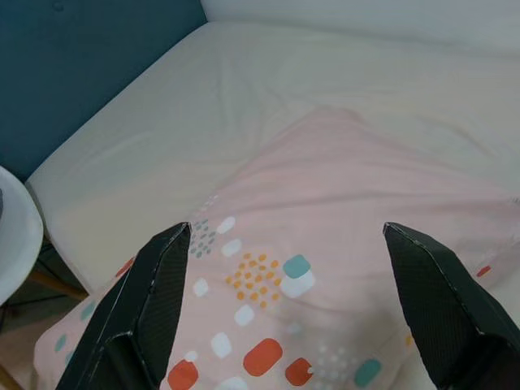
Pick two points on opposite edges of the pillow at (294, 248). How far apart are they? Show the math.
Real span: about 25.8 cm
Endpoints: (229, 180), (402, 362)
Span in the image = sqrt((402 - 229)^2 + (362 - 180)^2) = 251 px
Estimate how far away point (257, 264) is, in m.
0.31
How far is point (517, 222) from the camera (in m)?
0.30
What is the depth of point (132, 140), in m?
0.88
